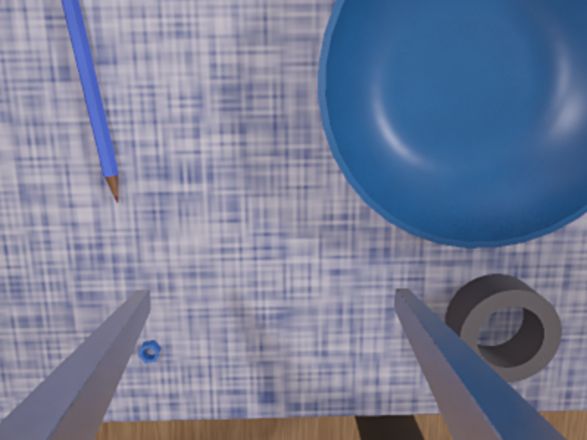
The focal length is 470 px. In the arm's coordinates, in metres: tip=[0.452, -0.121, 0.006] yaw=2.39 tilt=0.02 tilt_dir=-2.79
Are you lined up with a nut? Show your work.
Nut: pixel (146, 355)
Spot straight below the gripper: (270, 231)
Gap right in the image ~ -0.064 m
Gap up in the image ~ -0.066 m
Image right, in the arm's axes = (cos(yaw), sin(yaw)) = (cos(2.39), sin(2.39)) = (-0.731, 0.683)
Image up, in the arm's axes = (-sin(yaw), cos(yaw)) = (-0.683, -0.731)
Move = gap right * image right + gap up * image up = -0.064 * (-0.731, 0.683) + (-0.066) * (-0.683, -0.731) = (0.092, 0.005) m
Target = tip + move = (0.452, -0.121) + (0.092, 0.005) = (0.544, -0.116) m
Length of the move = sqrt(0.092**2 + 0.005**2) = 0.092 m
Lined up (within 0.02 m)? 0.092 >= 0.02, so no
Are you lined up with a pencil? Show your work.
Pencil: pixel (80, 43)
Spot straight below the gripper: (270, 231)
Gap right in the image ~ -0.082 m
Gap up in the image ~ 0.088 m
Image right, in the arm's axes = (cos(yaw), sin(yaw)) = (cos(2.39), sin(2.39)) = (-0.731, 0.683)
Image up, in the arm's axes = (-sin(yaw), cos(yaw)) = (-0.683, -0.731)
Move = gap right * image right + gap up * image up = -0.082 * (-0.731, 0.683) + 0.088 * (-0.683, -0.731) = (0.000, -0.120) m
Target = tip + move = (0.452, -0.121) + (0.000, -0.120) = (0.452, -0.241) m
Length of the move = sqrt(0.000**2 + (-0.120)**2) = 0.120 m
Lined up (within 0.02 m)? 0.120 >= 0.02, so no
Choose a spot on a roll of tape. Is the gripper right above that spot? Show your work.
Roll of tape: pixel (530, 334)
Spot straight below the gripper: (270, 231)
Gap right in the image ~ 0.129 m
Gap up in the image ~ -0.052 m
Image right, in the arm's axes = (cos(yaw), sin(yaw)) = (cos(2.39), sin(2.39)) = (-0.731, 0.683)
Image up, in the arm's axes = (-sin(yaw), cos(yaw)) = (-0.683, -0.731)
Move = gap right * image right + gap up * image up = 0.129 * (-0.731, 0.683) + (-0.052) * (-0.683, -0.731) = (-0.059, 0.126) m
Target = tip + move = (0.452, -0.121) + (-0.059, 0.126) = (0.393, 0.005) m
Length of the move = sqrt((-0.059)**2 + 0.126**2) = 0.139 m
Lined up (within 0.02 m)? 0.139 >= 0.02, so no
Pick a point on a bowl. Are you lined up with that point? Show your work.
Bowl: pixel (490, 69)
Spot straight below the gripper: (270, 231)
Gap right in the image ~ 0.099 m
Gap up in the image ~ 0.076 m
Image right, in the arm's axes = (cos(yaw), sin(yaw)) = (cos(2.39), sin(2.39)) = (-0.731, 0.683)
Image up, in the arm's axes = (-sin(yaw), cos(yaw)) = (-0.683, -0.731)
Move = gap right * image right + gap up * image up = 0.099 * (-0.731, 0.683) + 0.076 * (-0.683, -0.731) = (-0.124, 0.012) m
Target = tip + move = (0.452, -0.121) + (-0.124, 0.012) = (0.328, -0.109) m
Length of the move = sqrt((-0.124)**2 + 0.012**2) = 0.125 m
Lined up (within 0.02 m)? 0.125 >= 0.02, so no
